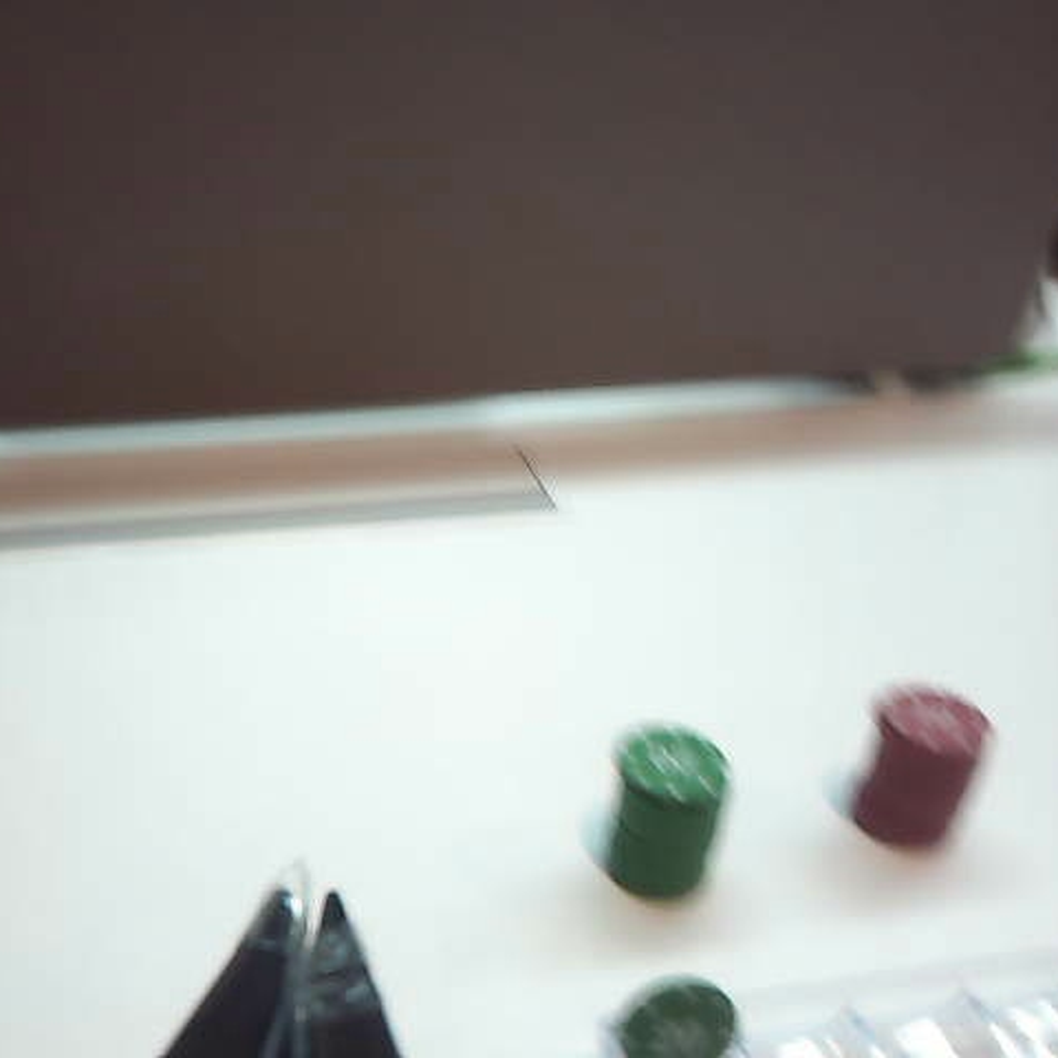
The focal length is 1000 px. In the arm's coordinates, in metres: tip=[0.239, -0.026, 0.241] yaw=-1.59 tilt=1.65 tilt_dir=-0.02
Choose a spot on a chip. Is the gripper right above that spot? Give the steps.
Chip: at (679, 1017)
Where the gripper would land: below the image
Gap right in the image ≈ 0.080 m
Gap up in the image ≈ 0.139 m
Image right, in the arm's axes = (cos(yaw), sin(yaw)) = (cos(-1.59), sin(-1.59)) = (-0.019, -1.000)
Image up, in the arm's axes = (-sin(yaw), cos(yaw)) = (1.000, -0.019)
Move = gap right × image right + gap up × image up = 0.080 × (-0.019, -1.000) + 0.139 × (1.000, -0.019) = (0.137, -0.083) m
Goal = tip + move = (0.239, -0.026) + (0.137, -0.083) = (0.376, -0.109) m
Length of the move = √(0.137² + (-0.083)²) = 0.160 m
Lined up (within 0.02 m)? 0.160 ≥ 0.02, so no
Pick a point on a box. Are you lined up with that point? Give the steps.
Box: at (911, 1017)
Where the gripper would land: below the image
Gap right in the image ≈ 0.163 m
Gap up in the image ≈ 0.162 m
Image right, in the arm's axes = (cos(yaw), sin(yaw)) = (cos(-1.59), sin(-1.59)) = (-0.019, -1.000)
Image up, in the arm's axes = (-sin(yaw), cos(yaw)) = (1.000, -0.019)
Move = gap right × image right + gap up × image up = 0.163 × (-0.019, -1.000) + 0.162 × (1.000, -0.019) = (0.159, -0.166) m
Goal = tip + move = (0.239, -0.026) + (0.159, -0.166) = (0.398, -0.192) m
Length of the move = √(0.159² + (-0.166)²) = 0.230 m
Lined up (within 0.02 m)? 0.230 ≥ 0.02, so no
